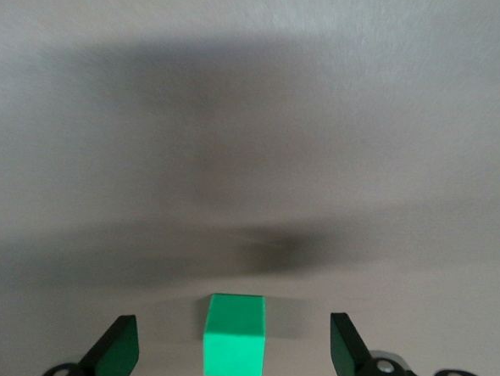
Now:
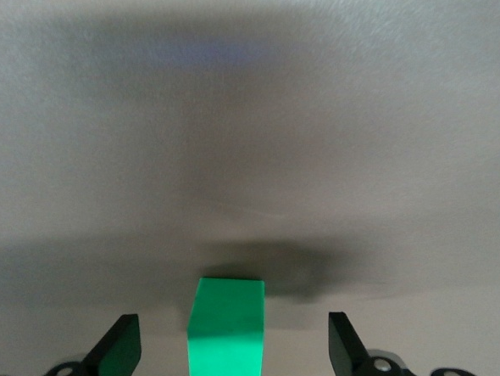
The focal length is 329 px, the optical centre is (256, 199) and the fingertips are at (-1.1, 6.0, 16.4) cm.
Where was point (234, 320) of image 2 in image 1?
[240, 327]
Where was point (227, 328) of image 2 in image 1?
[235, 334]
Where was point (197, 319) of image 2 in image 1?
[209, 327]
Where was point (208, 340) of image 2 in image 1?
[218, 345]
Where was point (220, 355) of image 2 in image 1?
[229, 356]
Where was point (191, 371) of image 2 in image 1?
[205, 371]
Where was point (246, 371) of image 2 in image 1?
[249, 370]
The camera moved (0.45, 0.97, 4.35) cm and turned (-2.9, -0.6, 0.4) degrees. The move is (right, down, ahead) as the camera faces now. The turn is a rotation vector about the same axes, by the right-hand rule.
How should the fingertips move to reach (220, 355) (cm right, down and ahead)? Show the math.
In image 1: (229, 356)
Lens distortion: small
Without the rotation = (229, 356) rotated by (2.9, 0.6, -0.4) degrees = (234, 336)
Parallax in y = 336 − 355 = -19 px
Pixels from centre = 336 − 199 = 137 px
Depth = (focal length × move down − pixels from centre × move ahead) / parallax = (329 × 0.97 − 137 × 4.35) / (-19) = (319.13 − 595.95) / (-19) = -276.82 / (-19) = 14.6 cm
Right of the camera = (x − centre x) × depth / focal length = (220 − 256) × 14.6 / 329 = -1.6 cm
Down from the camera = (y − centre y) × depth / focal length = (355 − 199) × 14.6 / 329 = 6.9 cm
From the fingertips = (right, down, depth) − fingertips = (-1.6, 6.9, 14.6) − (-1.1, 6.0, 16.4) = (-0.5, 0.9, -1.8) cm
Would closing now pinch that exact spot? yes
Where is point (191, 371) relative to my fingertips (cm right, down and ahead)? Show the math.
In image 1: (205, 371)
Lens distortion: small
Without the rotation = (205, 371) rotated by (2.9, 0.6, -0.4) degrees = (211, 350)
Parallax in y = 350 − 371 = -21 px
Pixels from centre = 350 − 199 = 151 px
Depth = (focal length × move down − pixels from centre × move ahead) / parallax = (329 × 0.97 − 151 × 4.35) / (-21) = (319.13 − 656.85) / (-21) = -337.72 / (-21) = 16.1 cm
Right of the camera = (x − centre x) × depth / focal length = (191 − 256) × 16.1 / 329 = -3.2 cm
Down from the camera = (y − centre y) × depth / focal length = (371 − 199) × 16.1 / 329 = 8.4 cm
From the fingertips = (right, down, depth) − fingertips = (-3.2, 8.4, 16.1) − (-1.1, 6.0, 16.4) = (-2.1, 2.4, -0.3) cm
Would closing now pinch that exact spot? no
